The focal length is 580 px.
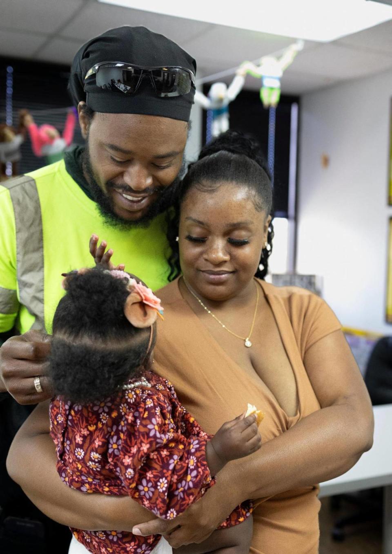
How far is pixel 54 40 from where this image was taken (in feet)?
15.7

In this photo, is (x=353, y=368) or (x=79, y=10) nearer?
(x=353, y=368)

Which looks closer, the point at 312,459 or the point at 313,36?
the point at 312,459

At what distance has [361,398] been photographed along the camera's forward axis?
1296mm

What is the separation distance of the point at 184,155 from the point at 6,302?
1.84 feet

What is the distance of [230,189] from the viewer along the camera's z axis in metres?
1.31

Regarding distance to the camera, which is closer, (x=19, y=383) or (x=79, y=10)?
(x=19, y=383)

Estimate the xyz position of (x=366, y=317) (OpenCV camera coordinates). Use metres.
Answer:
(1.73, 0.41, 5.88)

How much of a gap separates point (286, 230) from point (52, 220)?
5.83 m

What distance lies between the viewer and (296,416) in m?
1.28

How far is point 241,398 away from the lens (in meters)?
1.25

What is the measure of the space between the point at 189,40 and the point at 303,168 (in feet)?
8.71

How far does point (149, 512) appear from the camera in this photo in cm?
107

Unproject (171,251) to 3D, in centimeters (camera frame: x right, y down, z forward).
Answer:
(-6, -7, 149)

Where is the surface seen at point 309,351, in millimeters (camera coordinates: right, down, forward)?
(267, 174, 1367)

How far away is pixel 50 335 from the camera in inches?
45.3

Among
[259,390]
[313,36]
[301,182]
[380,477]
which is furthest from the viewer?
[301,182]

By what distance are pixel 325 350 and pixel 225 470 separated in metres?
0.38

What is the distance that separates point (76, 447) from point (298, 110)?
6.47m

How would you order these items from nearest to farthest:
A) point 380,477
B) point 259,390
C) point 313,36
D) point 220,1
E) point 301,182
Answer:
1. point 259,390
2. point 380,477
3. point 220,1
4. point 313,36
5. point 301,182

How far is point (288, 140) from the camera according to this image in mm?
6969

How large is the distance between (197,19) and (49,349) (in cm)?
365

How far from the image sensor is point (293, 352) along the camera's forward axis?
135 cm
